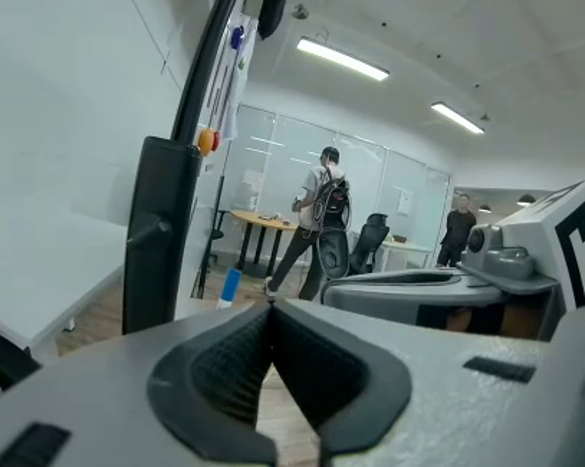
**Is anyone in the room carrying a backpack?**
Yes, one person is.

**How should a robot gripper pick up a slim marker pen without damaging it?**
Grip it gently around the middle of its barrel and avoid squeezing too hard.

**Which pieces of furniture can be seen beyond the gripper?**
Tables and office chairs

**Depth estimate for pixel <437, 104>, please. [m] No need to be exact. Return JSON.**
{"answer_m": 2.7}

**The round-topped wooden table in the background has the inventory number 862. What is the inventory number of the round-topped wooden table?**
Its inventory number is 862.

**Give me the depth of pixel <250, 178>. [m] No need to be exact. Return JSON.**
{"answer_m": 3.3}

